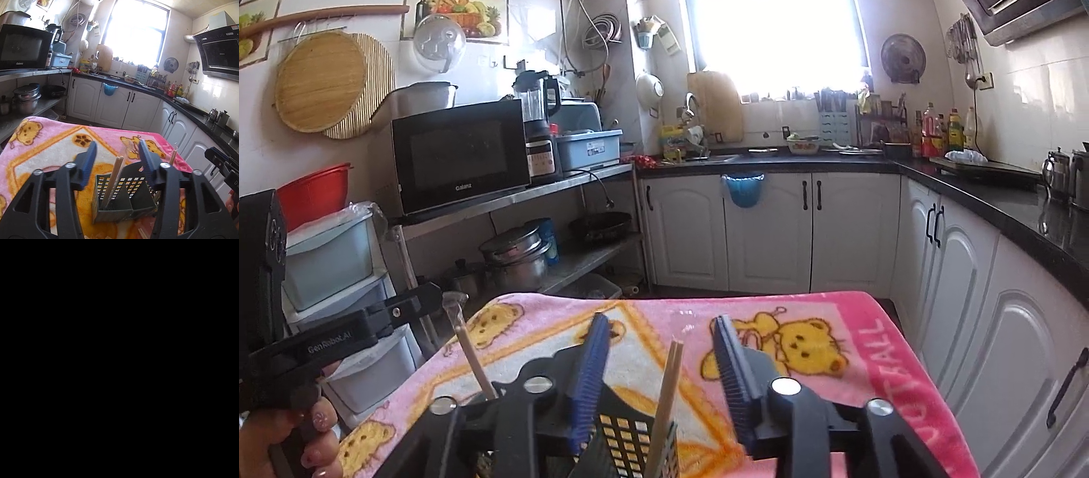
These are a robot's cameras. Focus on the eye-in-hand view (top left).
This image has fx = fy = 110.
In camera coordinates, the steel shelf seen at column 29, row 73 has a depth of 0.532 metres.
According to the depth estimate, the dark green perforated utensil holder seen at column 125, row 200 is 0.178 metres from the camera.
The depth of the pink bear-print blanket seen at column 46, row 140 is 0.376 metres.
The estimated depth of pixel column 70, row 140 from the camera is 0.425 metres.
